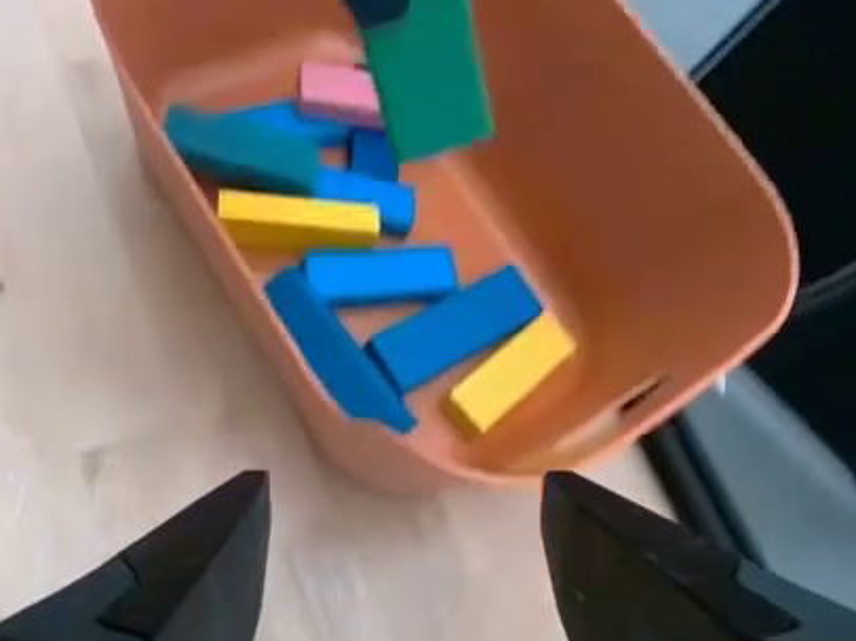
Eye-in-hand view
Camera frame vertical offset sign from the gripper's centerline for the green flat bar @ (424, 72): up
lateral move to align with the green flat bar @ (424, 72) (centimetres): 1.1 to the right
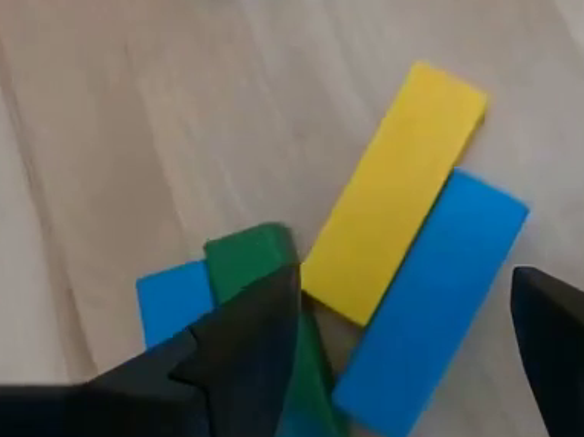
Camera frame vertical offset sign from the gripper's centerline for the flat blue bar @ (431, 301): down
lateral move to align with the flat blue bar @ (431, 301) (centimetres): 0.9 to the right
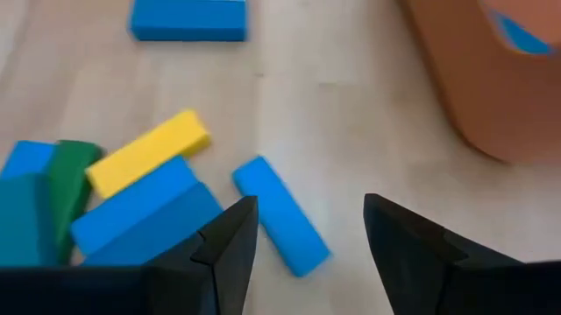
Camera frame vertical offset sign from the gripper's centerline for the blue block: down
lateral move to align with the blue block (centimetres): 1.2 to the left
